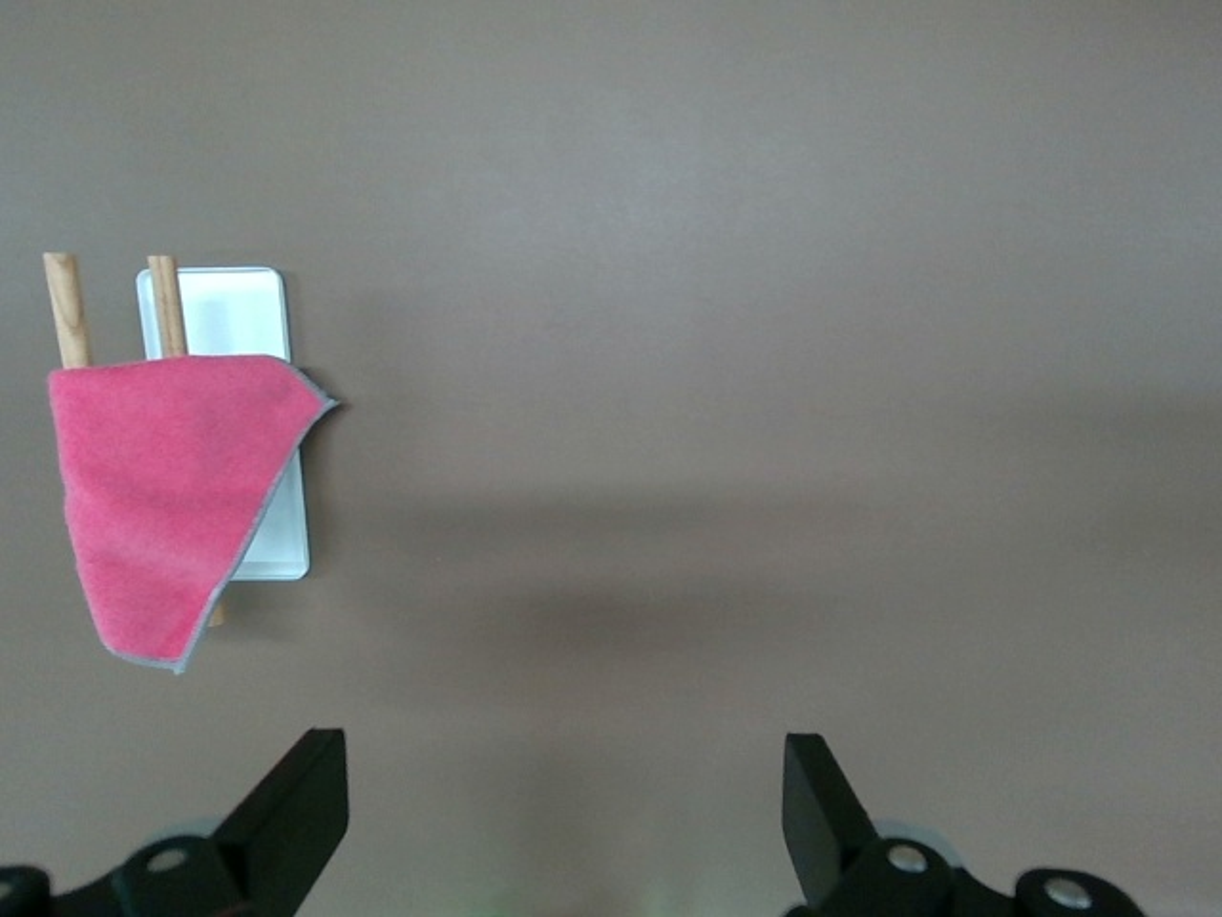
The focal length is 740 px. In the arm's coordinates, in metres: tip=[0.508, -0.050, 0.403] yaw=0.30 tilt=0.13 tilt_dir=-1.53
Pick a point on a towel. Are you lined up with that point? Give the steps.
Towel: pixel (176, 447)
Spot straight below the gripper: (621, 432)
Gap right in the image ≈ -0.276 m
Gap up in the image ≈ 0.014 m (measured parallel to the ground, though from here the point appears below the landing spot)
Image right, in the arm's axes = (cos(yaw), sin(yaw)) = (cos(0.30), sin(0.30)) = (0.955, 0.296)
Image up, in the arm's axes = (-sin(yaw), cos(yaw)) = (-0.296, 0.955)
Move = gap right × image right + gap up × image up = -0.276 × (0.955, 0.296) + 0.014 × (-0.296, 0.955) = (-0.268, -0.068) m
Goal = tip + move = (0.508, -0.050) + (-0.268, -0.068) = (0.240, -0.118) m
Distance to move = √((-0.268)² + (-0.068)²) = 0.276 m
Lined up (within 0.02 m)? 0.276 ≥ 0.02, so no
